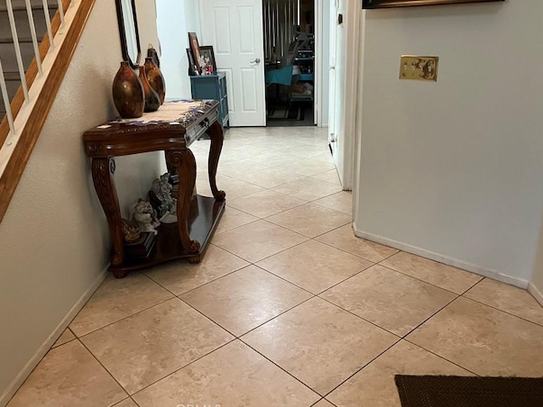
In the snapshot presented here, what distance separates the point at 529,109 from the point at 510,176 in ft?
1.05

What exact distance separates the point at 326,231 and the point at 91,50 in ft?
5.72

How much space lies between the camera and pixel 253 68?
6351 millimetres

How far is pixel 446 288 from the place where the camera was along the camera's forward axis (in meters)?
2.24

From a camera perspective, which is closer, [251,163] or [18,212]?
[18,212]

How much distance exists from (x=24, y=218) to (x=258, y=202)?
2.00m

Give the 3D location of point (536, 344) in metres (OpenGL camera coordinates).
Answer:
(1.08, -0.57, -1.82)

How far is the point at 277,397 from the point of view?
159cm

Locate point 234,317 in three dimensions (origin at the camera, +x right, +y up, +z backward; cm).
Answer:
(-17, -52, -207)

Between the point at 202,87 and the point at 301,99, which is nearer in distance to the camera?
the point at 202,87

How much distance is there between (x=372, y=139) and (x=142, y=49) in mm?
1773

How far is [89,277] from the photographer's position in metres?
2.28

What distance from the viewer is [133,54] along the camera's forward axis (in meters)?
2.99

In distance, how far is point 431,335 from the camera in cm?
189

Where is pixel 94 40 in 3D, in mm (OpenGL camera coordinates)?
(-938, 862, -2381)

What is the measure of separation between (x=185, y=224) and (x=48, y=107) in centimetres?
93

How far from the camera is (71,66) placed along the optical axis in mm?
2124

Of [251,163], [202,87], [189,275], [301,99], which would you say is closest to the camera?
[189,275]

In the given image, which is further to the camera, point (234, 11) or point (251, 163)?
point (234, 11)

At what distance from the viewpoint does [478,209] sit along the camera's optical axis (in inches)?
89.6

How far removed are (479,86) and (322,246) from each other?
124cm

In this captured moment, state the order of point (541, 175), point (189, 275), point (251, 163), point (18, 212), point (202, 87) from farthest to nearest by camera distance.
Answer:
point (202, 87)
point (251, 163)
point (189, 275)
point (541, 175)
point (18, 212)

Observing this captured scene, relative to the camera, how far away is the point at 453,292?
7.24 ft
